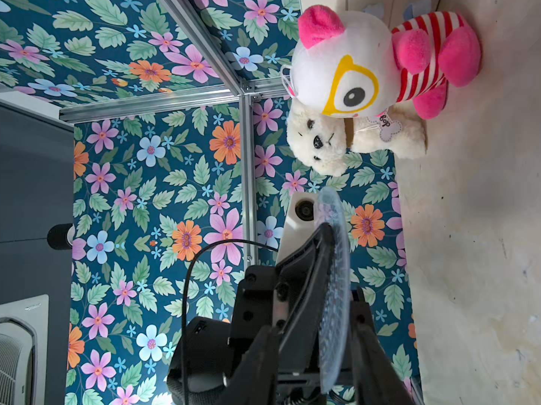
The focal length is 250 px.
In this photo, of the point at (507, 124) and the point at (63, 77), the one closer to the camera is the point at (507, 124).
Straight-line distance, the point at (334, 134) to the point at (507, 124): 225 mm.
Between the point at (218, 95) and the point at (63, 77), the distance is 382 mm.
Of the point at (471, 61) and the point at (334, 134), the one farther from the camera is the point at (334, 134).
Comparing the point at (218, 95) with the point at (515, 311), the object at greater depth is the point at (218, 95).
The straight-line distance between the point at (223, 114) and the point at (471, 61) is 679 mm.
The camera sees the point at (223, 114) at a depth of 783 mm.
